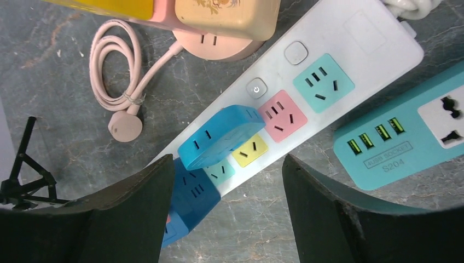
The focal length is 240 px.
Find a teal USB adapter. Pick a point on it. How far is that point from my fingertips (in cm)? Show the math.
Where the fingertips would meet: pixel (228, 159), depth ~ 15.0 cm
Teal USB adapter: pixel (405, 138), depth ~ 16.7 cm
Ahead = object depth - fingertip depth = 16.7 - 15.0 = 1.7 cm
Right of the fingertips ~ 12.6 cm
Down from the fingertips ~ -1.2 cm
Total distance = sqrt(ahead**2 + right**2 + down**2) = sqrt(1.7**2 + 12.6**2 + (-1.2)**2) = 12.8 cm
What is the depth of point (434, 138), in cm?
16.0
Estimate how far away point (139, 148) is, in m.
0.313
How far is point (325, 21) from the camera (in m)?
0.170
